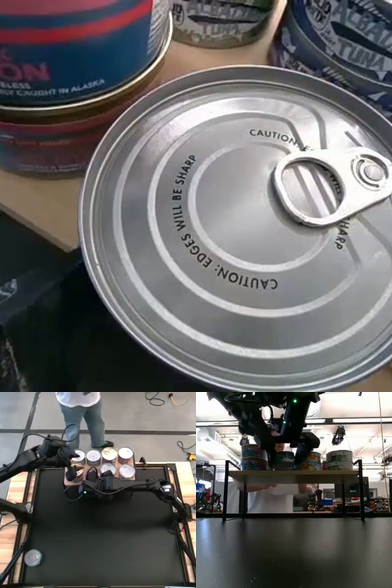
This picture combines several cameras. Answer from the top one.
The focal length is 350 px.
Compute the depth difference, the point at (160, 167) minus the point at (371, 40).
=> -0.043m
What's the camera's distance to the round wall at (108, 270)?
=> 0.078m
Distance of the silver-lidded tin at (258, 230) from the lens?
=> 0.080m
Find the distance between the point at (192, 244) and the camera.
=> 0.080m
